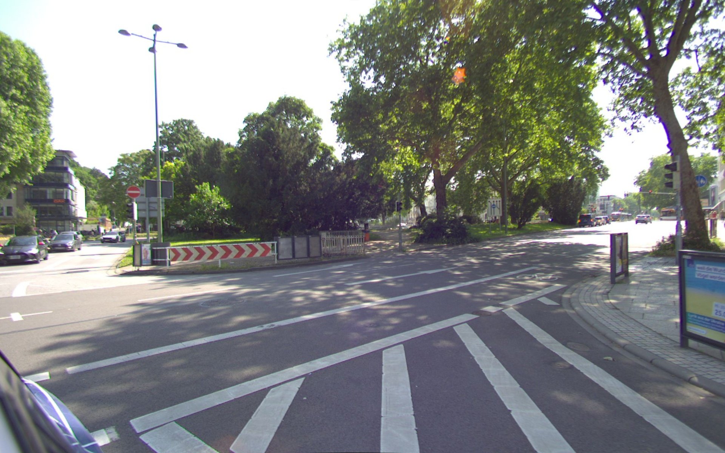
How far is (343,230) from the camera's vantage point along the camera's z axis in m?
31.1

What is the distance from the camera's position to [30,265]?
1964cm

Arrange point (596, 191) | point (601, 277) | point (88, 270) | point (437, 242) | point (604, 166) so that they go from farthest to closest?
point (596, 191), point (604, 166), point (437, 242), point (88, 270), point (601, 277)

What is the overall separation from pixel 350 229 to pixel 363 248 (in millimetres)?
12122

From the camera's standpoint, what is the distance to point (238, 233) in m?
47.5

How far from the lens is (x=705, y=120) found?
58.3 ft

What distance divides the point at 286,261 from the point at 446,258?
671 centimetres

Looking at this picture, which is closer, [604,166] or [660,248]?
[660,248]

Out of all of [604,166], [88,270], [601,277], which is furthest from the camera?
[604,166]

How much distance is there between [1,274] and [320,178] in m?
18.8

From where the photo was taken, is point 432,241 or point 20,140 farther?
point 20,140

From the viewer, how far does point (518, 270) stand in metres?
11.4

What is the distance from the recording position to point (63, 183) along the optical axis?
79.9 metres

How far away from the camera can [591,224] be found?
181 feet

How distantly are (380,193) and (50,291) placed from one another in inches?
1009

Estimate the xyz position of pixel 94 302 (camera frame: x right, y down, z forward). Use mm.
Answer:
(-5468, 1564, 7852)

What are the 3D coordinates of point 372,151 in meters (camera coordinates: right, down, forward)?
(1.10, -5.08, 26.71)

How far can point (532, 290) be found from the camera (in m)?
8.23

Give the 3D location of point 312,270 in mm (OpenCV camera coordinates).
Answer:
(-1573, 1545, 13182)

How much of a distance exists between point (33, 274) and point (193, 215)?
26.2 meters

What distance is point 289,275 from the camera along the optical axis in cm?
1194

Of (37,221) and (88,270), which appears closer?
(88,270)

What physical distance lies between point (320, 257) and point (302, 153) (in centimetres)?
1160
